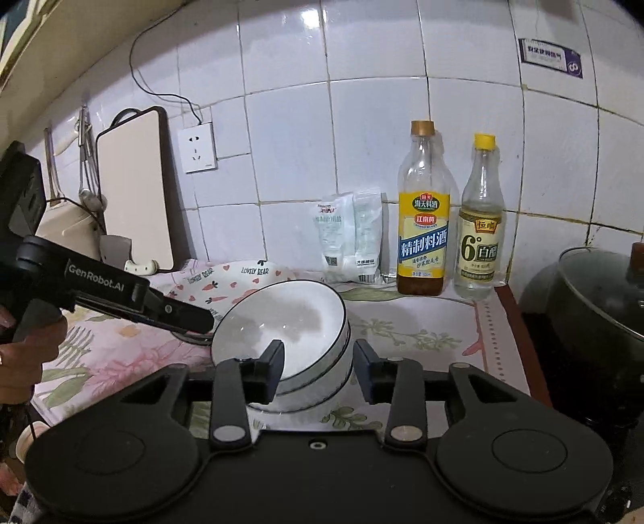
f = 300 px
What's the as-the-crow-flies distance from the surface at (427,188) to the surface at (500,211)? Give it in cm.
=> around 11.5 centimeters
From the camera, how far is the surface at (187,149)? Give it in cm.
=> around 51.9 centimeters
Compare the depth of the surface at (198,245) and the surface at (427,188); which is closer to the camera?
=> the surface at (427,188)
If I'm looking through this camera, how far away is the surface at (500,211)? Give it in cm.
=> around 36.1 centimeters
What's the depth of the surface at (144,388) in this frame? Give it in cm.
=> around 7.5 centimeters
